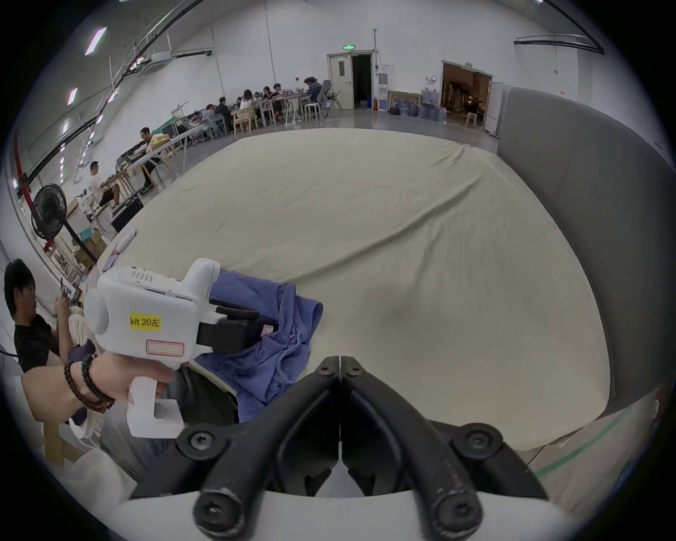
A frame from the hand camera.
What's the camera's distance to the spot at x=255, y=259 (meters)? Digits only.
0.407
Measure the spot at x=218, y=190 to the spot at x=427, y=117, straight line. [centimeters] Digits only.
629.2
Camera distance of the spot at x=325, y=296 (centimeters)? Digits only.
33.9
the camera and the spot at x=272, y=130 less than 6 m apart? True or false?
true
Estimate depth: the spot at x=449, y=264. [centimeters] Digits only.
36.3
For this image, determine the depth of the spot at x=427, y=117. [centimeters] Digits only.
430.8
